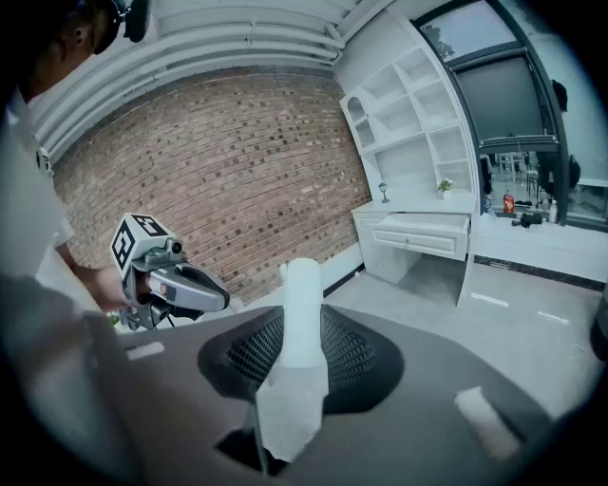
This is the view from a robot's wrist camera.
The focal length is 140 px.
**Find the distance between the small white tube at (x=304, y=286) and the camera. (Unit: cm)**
12 centimeters or so.

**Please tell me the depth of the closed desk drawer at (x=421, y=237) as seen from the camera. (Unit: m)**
Its depth is about 0.63 meters.

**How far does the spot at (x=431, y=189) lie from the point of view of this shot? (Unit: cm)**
The depth is 105 centimeters.

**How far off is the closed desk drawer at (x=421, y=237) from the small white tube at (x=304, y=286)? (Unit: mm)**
Somewhere around 803 millimeters.

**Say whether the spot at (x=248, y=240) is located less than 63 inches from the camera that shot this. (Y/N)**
Y

